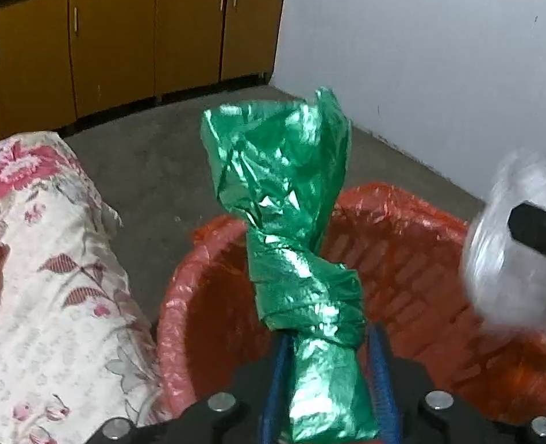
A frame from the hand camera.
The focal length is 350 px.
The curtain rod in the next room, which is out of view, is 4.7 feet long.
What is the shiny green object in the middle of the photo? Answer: It appears to be a crumpled, wrapped piece of green plastic, such as a bag.
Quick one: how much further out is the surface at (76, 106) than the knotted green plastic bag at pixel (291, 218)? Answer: The gap is 50.6 inches.
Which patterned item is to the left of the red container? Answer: A white fabric with a floral pattern is to the left of the red container.
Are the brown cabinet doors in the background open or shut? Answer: The brown cabinet doors are shut.
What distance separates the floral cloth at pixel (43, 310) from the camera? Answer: Somewhere near 7.6 inches.
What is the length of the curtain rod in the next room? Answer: The curtain rod in the next room is 4.7 feet long.
